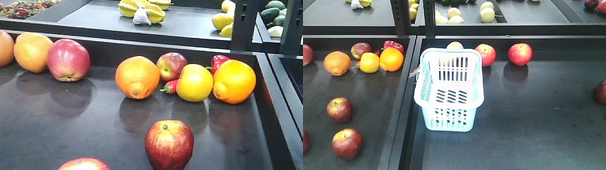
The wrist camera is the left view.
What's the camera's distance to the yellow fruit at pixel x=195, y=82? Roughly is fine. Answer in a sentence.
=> Seen from the camera, the yellow fruit at pixel x=195, y=82 lies at a depth of 70 cm.
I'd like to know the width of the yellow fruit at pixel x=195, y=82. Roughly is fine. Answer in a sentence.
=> The real-world width of the yellow fruit at pixel x=195, y=82 is close to 7 cm.
